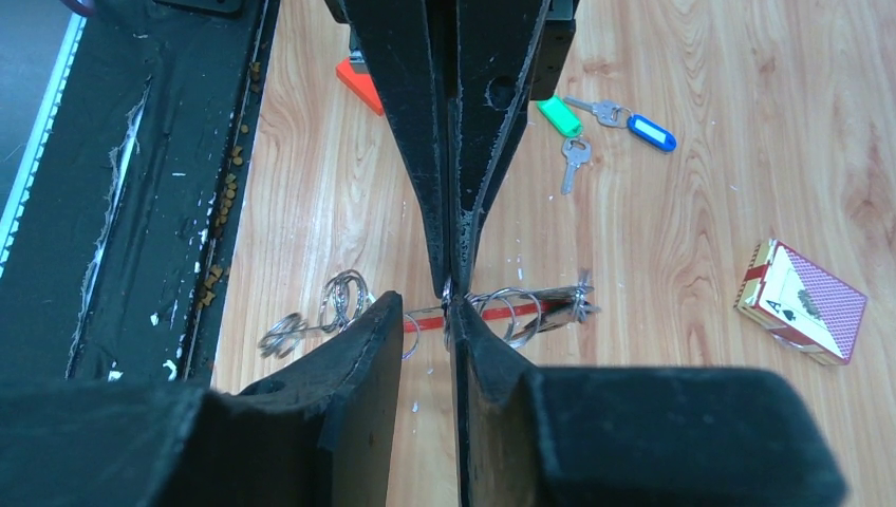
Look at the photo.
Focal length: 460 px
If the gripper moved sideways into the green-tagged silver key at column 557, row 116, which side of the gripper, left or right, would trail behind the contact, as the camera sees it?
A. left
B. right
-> A. left
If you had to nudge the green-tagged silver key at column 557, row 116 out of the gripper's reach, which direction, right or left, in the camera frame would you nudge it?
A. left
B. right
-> B. right
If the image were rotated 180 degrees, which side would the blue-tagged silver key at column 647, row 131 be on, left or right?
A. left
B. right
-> A. left
